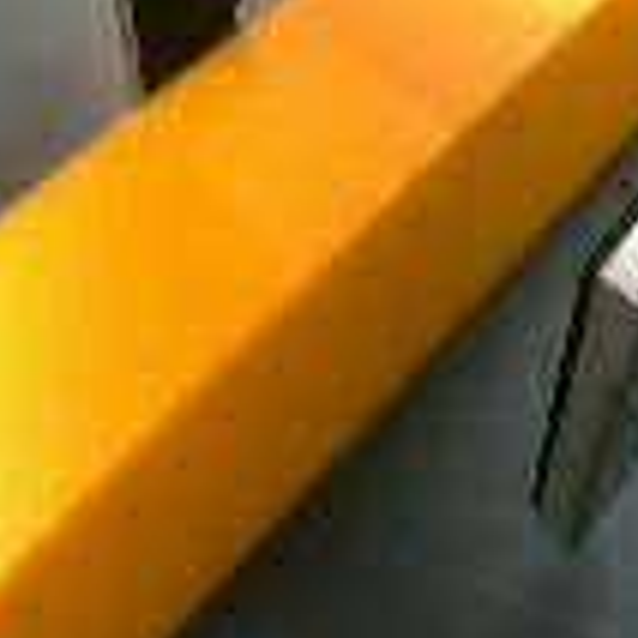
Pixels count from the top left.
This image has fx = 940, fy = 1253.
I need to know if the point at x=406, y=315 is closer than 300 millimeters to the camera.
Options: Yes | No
Yes
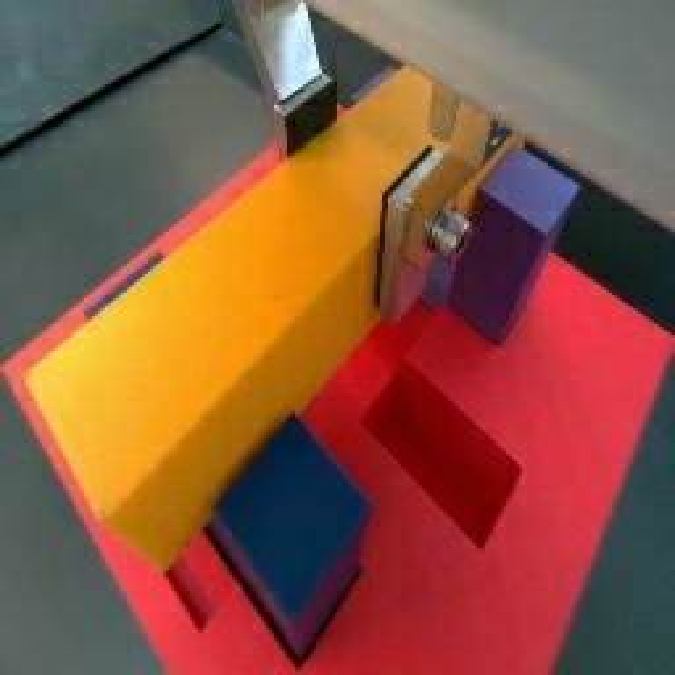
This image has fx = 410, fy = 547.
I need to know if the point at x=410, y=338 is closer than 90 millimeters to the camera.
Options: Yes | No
No
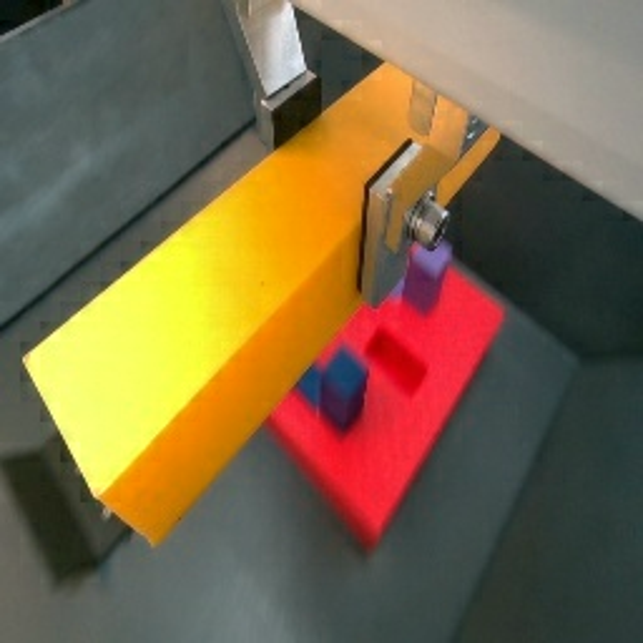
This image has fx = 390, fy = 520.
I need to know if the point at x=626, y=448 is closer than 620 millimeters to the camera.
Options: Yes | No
Yes
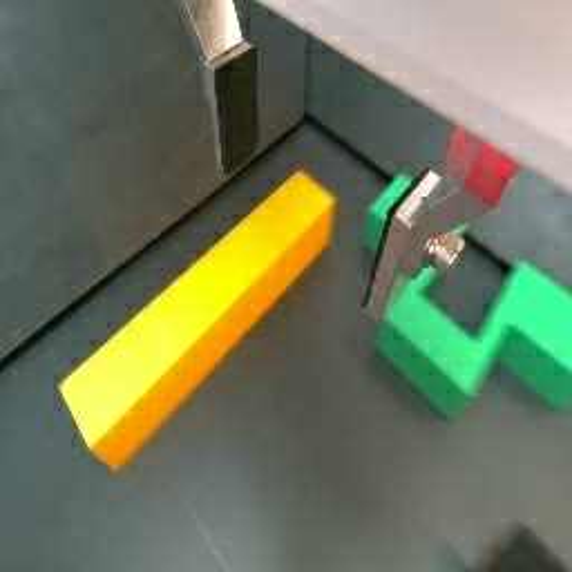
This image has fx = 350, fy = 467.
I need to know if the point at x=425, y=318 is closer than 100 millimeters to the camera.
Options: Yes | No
No
